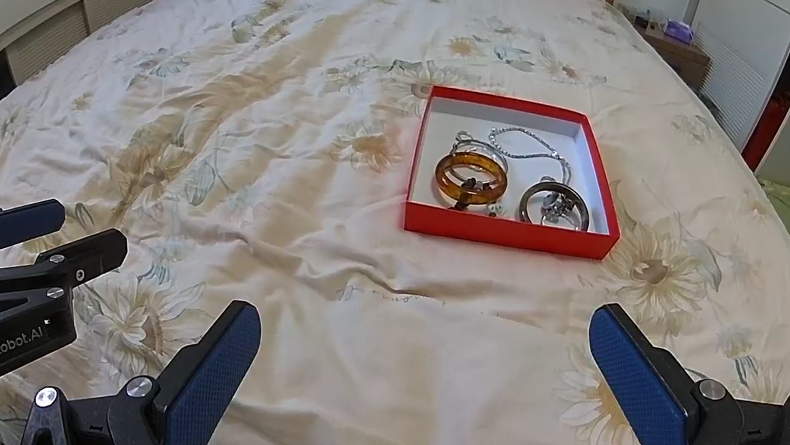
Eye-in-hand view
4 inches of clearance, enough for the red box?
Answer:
no
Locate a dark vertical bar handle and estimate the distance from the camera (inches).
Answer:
I can't tell, because I don't see any dark vertical bar handle.
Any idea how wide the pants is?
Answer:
I can't see the pants here.
